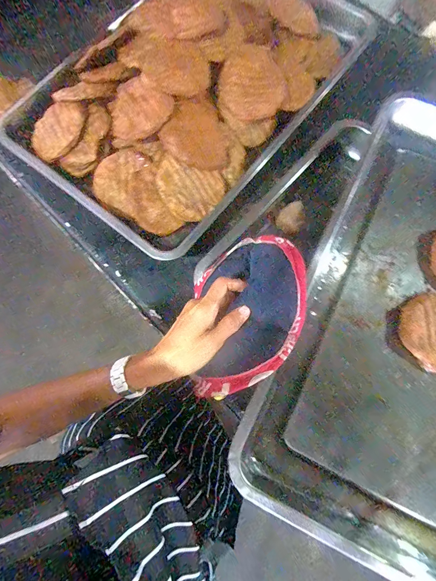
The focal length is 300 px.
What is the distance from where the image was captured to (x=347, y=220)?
43.3 centimetres

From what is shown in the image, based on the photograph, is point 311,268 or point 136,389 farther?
point 311,268

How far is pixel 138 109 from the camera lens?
0.434m

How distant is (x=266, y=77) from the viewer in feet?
1.494

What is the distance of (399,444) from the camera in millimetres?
367

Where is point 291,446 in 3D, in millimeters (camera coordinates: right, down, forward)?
(87, 185, 352)

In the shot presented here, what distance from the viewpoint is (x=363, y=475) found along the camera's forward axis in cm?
35.5

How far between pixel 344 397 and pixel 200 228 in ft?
0.986

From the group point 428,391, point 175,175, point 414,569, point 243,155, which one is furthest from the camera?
point 243,155

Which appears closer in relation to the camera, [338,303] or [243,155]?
[338,303]

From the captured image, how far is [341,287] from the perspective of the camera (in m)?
0.411

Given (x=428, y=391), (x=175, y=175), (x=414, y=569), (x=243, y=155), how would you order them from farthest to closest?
(x=243, y=155)
(x=175, y=175)
(x=428, y=391)
(x=414, y=569)

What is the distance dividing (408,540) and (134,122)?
2.082ft

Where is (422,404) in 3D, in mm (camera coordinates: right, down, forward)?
(258, 144, 376)

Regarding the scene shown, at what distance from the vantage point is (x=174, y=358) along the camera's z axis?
0.307 m

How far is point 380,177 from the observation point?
0.452 m

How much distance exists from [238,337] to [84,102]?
426 millimetres

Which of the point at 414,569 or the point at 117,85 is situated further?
the point at 117,85

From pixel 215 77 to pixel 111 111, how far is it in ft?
0.555

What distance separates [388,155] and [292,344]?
347 mm

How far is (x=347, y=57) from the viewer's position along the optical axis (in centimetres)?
51.6

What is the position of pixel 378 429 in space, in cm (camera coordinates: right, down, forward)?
(20.0, 17.3, 37.1)

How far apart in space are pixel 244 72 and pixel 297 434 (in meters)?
0.522
